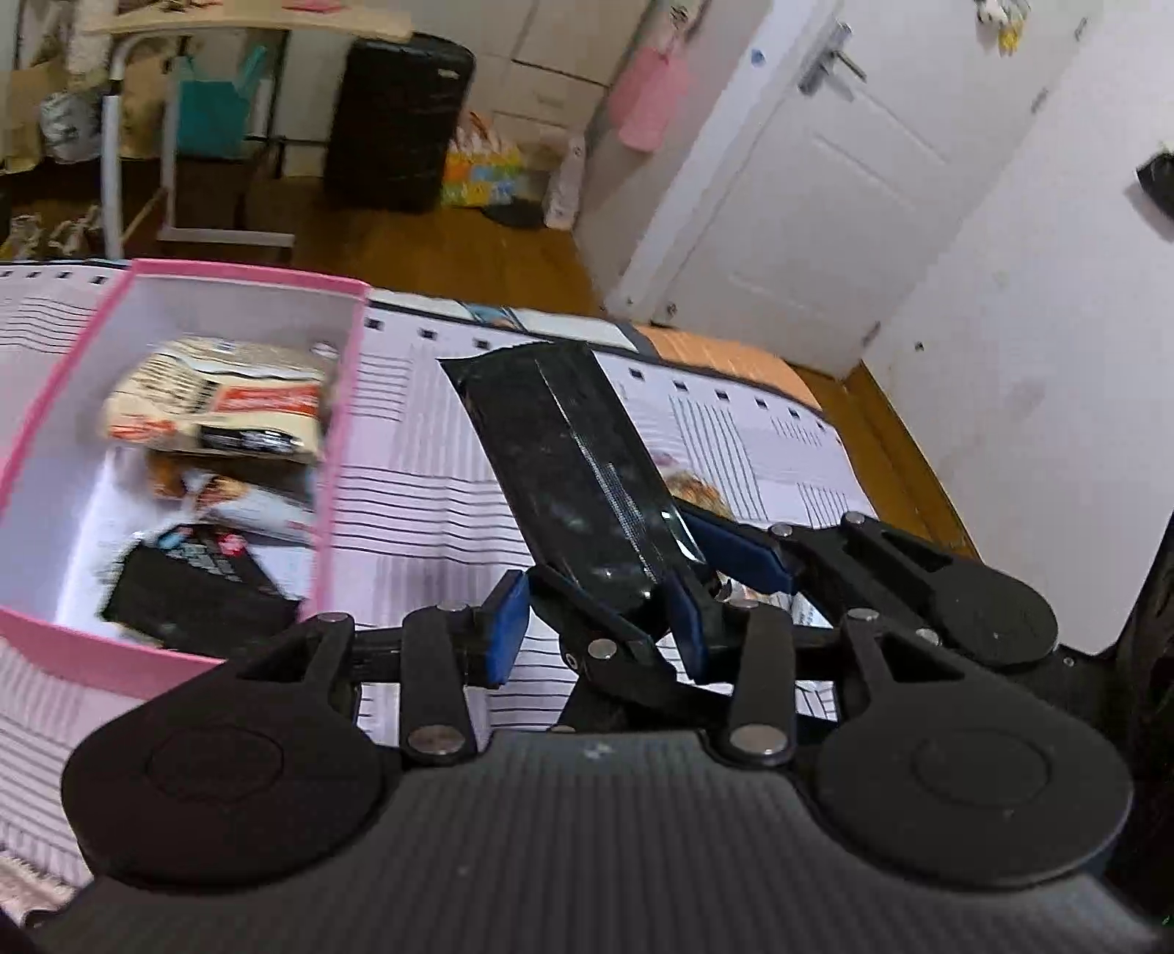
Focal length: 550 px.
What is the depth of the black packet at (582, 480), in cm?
14.1
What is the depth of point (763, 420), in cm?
59.4
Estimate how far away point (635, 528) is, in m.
0.13
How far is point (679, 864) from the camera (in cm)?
4.1
